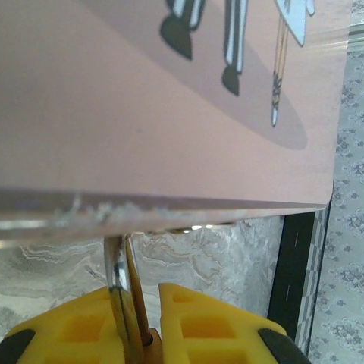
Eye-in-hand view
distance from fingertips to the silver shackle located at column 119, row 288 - 32 millimetres
